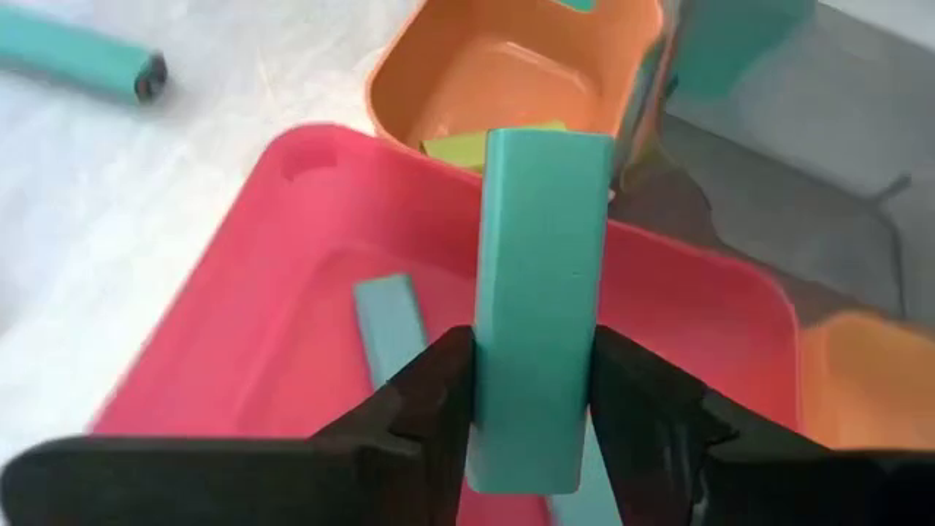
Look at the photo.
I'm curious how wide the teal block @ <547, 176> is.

2.3 cm

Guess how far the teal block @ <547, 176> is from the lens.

8.9 cm

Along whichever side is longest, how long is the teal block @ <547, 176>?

7.2 cm

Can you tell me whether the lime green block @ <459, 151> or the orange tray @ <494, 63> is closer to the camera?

the lime green block

